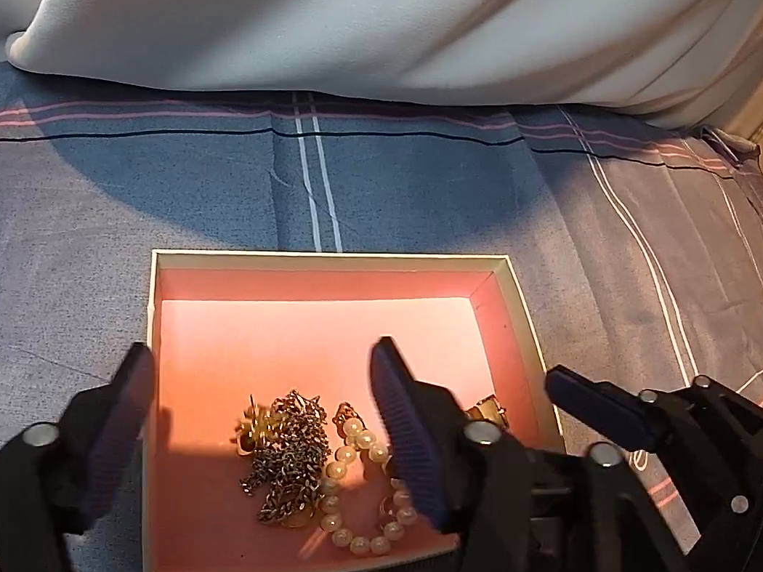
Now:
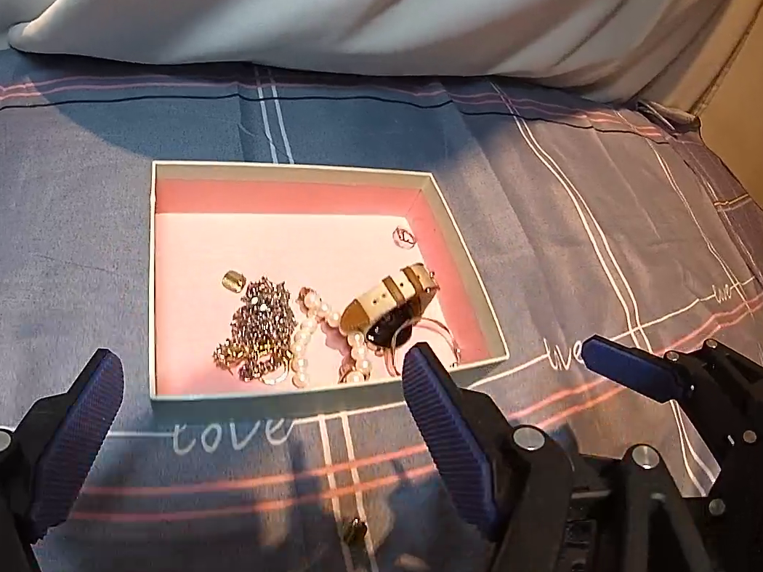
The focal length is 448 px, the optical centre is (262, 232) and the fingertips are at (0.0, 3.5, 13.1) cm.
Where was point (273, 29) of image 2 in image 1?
[320, 55]
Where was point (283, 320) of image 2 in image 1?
[313, 448]
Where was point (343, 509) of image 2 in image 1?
out of view
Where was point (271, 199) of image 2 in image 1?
[306, 288]
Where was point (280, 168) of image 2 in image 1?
[316, 258]
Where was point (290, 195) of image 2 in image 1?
[331, 284]
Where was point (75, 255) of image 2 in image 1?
[63, 353]
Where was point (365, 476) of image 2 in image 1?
out of view
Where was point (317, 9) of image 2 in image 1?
[380, 32]
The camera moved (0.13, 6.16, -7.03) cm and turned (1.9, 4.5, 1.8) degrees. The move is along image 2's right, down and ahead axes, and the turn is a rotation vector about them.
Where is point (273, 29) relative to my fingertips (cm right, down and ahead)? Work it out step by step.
Same point in image 1: (320, 55)
Lens distortion: too large to triangulate
Estimated depth ≈ 31.9 cm
Right of the camera ≈ 0.9 cm
Down from the camera ≈ -15.6 cm
Offset = (right, down, depth) - fingertips = (0.9, -15.6, 31.9) - (0.0, 3.5, 13.1) = (0.9, -19.1, 18.8) cm
Would the fingertips close on that exact spot? no
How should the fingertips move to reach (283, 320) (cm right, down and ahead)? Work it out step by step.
Same point in image 1: (313, 448)
Lens distortion: too large to triangulate
Estimated depth ≈ 27.4 cm
Right of the camera = (x - centre x) · depth / focal length = (283 - 262) · 27.4 / 448 = 1.3 cm
Down from the camera = (y - centre y) · depth / focal length = (320 - 232) · 27.4 / 448 = 5.4 cm
Offset = (right, down, depth) - fingertips = (1.3, 5.4, 27.4) - (0.0, 3.5, 13.1) = (1.3, 1.9, 14.3) cm
Would the fingertips close on that exact spot? no
